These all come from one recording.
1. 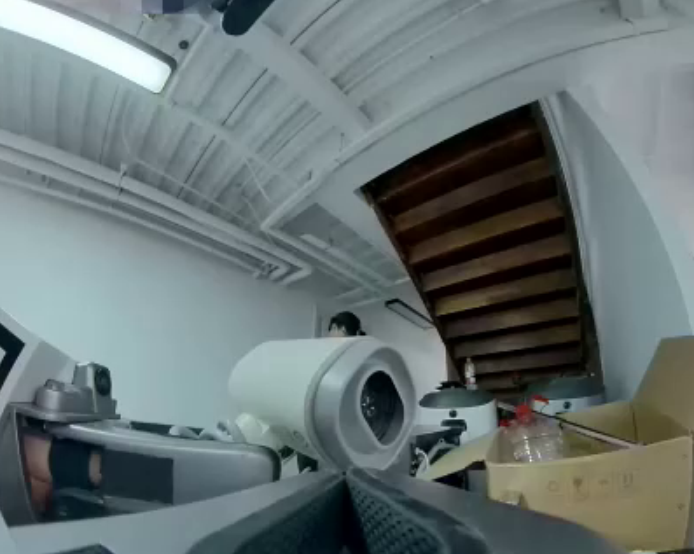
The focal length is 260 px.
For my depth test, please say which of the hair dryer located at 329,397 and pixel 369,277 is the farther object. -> pixel 369,277
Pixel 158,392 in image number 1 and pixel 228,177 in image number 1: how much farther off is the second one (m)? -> 0.38
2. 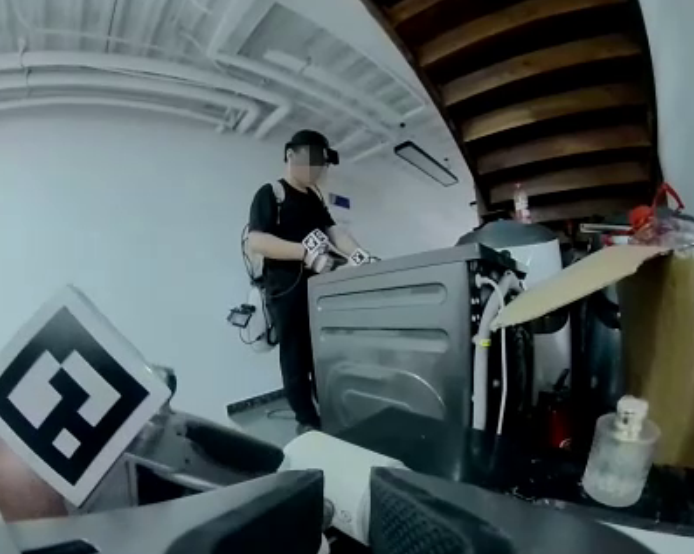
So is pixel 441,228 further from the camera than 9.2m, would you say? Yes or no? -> No.
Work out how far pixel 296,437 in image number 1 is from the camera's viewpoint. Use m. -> 0.11
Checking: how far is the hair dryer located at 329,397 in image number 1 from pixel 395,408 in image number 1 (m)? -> 0.05
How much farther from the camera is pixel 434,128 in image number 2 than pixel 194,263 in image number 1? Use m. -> 0.48
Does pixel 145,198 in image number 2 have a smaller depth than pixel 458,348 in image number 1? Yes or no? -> Yes.
